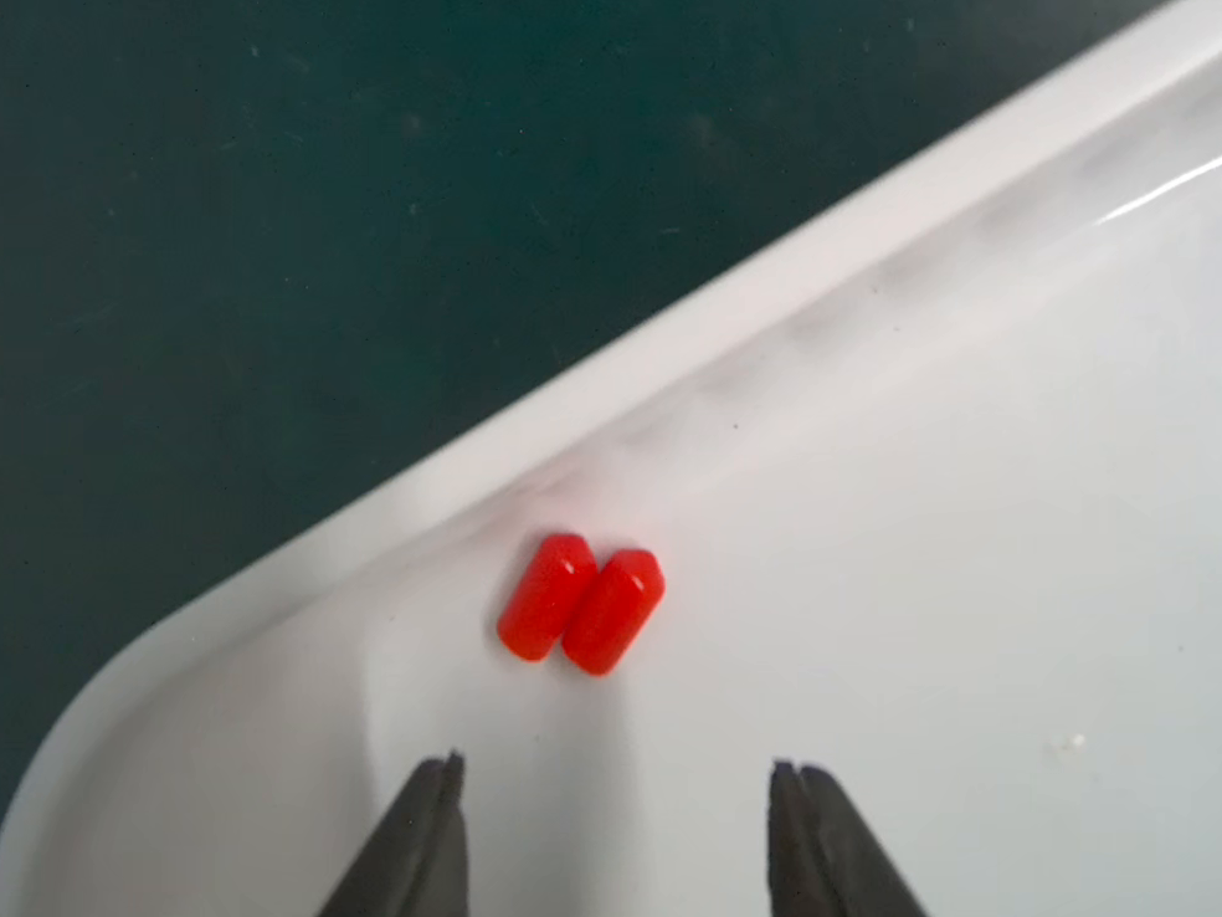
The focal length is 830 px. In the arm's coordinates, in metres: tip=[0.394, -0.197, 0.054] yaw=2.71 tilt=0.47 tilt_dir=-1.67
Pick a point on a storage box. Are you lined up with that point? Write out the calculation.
Storage box: pixel (866, 225)
Where the gripper would land: (672, 672)
Error right in the picture ≈ 0.024 m
Error up in the picture ≈ 0.061 m
Picture right, in the arm's axes = (cos(yaw), sin(yaw)) = (cos(2.71), sin(2.71)) = (-0.908, 0.418)
Picture up, in the arm's axes = (-sin(yaw), cos(yaw)) = (-0.418, -0.908)
Move = error right × picture right + error up × picture up = 0.024 × (-0.908, 0.418) + 0.061 × (-0.418, -0.908) = (-0.047, -0.045) m
Target = tip + move = (0.394, -0.197) + (-0.047, -0.045) = (0.347, -0.242) m
Length of the move = √((-0.047)² + (-0.045)²) = 0.065 m
Lined up (within 0.02 m)? 0.065 ≥ 0.02, so no
